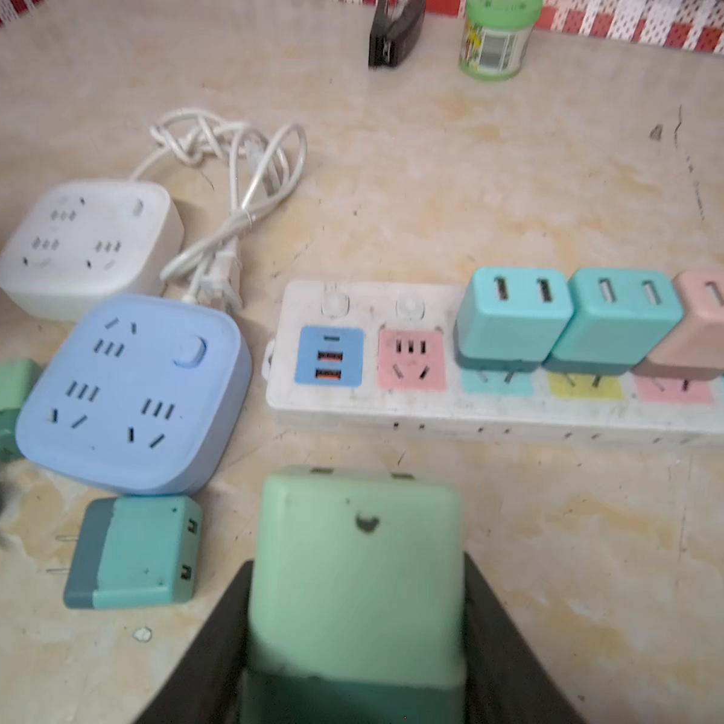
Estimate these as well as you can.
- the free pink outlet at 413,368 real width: 0.034 meters.
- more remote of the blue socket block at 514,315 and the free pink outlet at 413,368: The free pink outlet.
